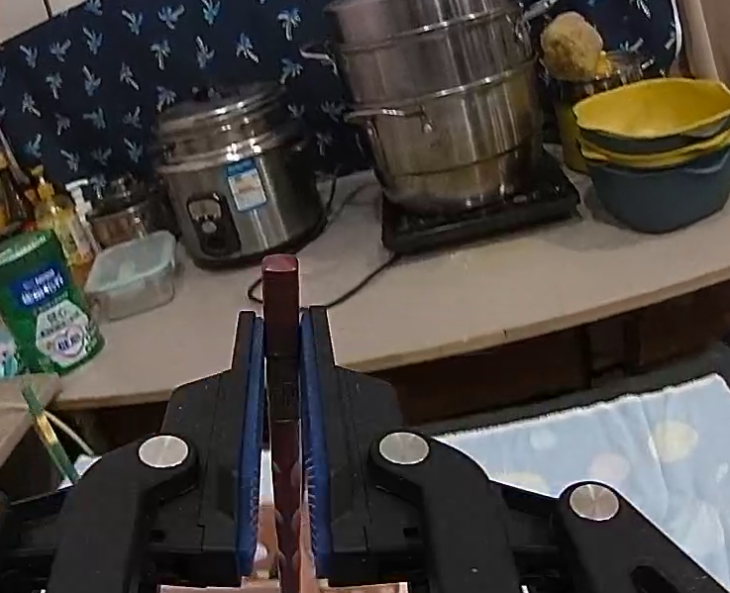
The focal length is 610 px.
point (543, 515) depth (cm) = 7.9
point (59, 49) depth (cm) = 107.4
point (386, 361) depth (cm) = 67.0
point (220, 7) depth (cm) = 102.8
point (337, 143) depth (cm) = 118.3
